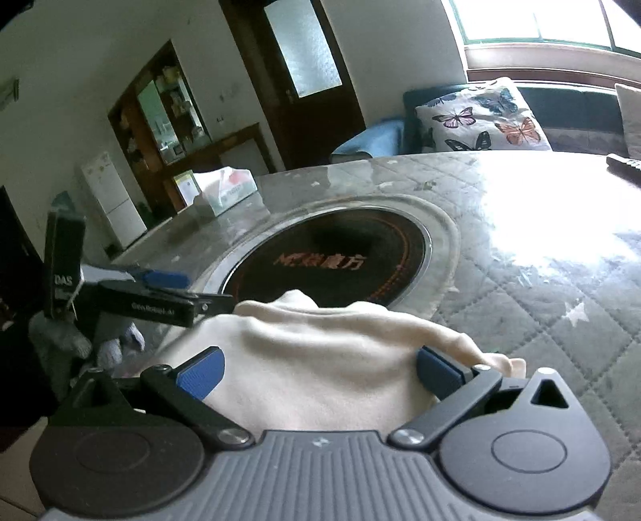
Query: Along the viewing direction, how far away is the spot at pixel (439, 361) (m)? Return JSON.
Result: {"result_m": 0.110}
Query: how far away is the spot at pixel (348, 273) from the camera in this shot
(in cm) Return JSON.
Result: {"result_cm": 28.2}
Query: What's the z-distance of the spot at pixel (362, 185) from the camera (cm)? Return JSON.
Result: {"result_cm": 45.2}
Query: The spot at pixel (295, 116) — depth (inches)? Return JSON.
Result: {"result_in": 91.2}
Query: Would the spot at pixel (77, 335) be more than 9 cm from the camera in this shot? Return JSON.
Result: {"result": true}
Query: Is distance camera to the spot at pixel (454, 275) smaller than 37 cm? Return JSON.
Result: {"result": true}
